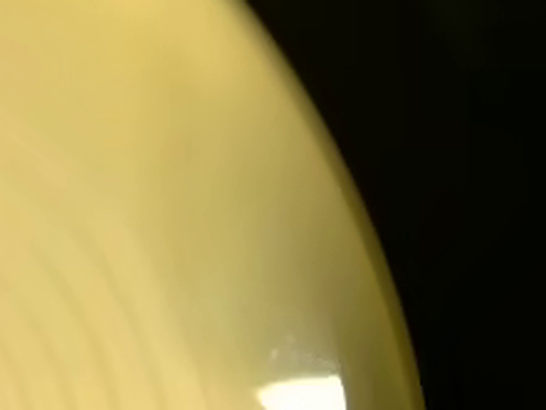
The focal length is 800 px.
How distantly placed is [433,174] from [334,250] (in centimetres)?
1.7

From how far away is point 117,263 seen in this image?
0.376ft

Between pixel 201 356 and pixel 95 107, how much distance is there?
3.6cm

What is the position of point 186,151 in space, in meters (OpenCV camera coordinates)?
(-0.011, -0.007, 0.108)

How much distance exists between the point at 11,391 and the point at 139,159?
42mm

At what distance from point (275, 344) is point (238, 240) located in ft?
0.048

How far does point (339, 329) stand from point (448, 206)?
0.022 meters

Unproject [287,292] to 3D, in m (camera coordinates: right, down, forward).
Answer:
(0.002, 0.011, 0.105)

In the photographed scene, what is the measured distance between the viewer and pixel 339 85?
98 millimetres

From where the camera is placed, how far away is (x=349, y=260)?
0.330ft

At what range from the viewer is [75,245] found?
117 mm

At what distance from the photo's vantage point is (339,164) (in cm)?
10.0

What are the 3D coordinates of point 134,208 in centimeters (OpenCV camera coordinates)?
(-1.8, 0.0, 11.2)

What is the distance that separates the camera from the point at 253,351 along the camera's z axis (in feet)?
0.358

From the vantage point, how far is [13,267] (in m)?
0.121

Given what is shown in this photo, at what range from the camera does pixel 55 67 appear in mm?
113

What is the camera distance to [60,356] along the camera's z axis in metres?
0.121
